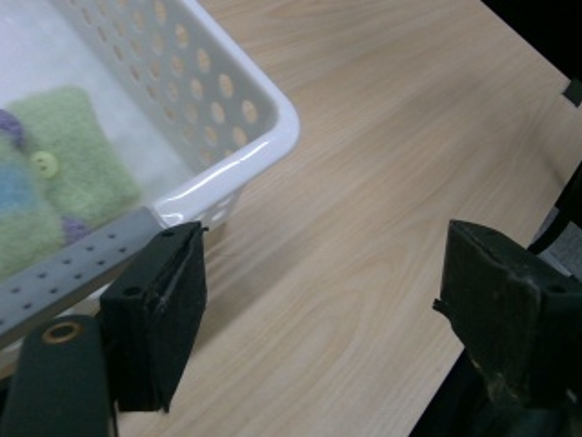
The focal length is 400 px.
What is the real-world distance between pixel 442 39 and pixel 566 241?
1.161 meters

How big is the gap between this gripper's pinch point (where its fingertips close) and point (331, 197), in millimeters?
128

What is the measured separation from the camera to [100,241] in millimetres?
100

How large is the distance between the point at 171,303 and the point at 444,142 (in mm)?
277

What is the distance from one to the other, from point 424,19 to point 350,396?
0.354m

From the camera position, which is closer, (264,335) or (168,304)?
(168,304)

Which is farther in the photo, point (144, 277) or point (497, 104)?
point (497, 104)

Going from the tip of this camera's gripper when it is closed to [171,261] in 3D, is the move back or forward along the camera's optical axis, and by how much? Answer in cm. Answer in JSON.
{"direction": "back", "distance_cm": 3.6}

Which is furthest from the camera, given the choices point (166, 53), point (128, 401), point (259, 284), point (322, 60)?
point (322, 60)

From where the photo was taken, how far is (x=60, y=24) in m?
0.229

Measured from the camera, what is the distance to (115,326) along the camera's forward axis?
64 mm

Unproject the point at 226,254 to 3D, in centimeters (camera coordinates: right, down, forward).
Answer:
(-3.2, 1.8, 19.8)

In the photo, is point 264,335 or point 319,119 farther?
point 319,119

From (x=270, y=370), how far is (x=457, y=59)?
33.0 centimetres

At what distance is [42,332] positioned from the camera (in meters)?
0.065

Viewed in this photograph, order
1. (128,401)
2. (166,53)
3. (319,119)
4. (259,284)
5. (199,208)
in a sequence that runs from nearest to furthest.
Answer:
1. (128,401)
2. (199,208)
3. (166,53)
4. (259,284)
5. (319,119)

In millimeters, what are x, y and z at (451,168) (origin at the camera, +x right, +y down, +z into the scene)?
(119, -37, 289)

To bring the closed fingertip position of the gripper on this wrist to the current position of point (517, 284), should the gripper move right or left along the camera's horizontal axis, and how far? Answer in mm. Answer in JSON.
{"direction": "right", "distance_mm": 28}

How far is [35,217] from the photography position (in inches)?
5.46

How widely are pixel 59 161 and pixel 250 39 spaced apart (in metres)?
0.177

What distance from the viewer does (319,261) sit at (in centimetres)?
21.4

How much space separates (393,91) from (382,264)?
0.153 metres

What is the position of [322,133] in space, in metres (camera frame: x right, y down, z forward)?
(0.021, -0.056, 0.261)

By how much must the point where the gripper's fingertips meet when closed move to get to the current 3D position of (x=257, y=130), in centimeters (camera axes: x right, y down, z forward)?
(-2.4, -4.1, 4.3)

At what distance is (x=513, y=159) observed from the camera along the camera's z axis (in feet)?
1.052

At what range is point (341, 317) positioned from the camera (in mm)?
203

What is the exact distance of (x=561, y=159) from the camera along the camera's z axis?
34.3 centimetres
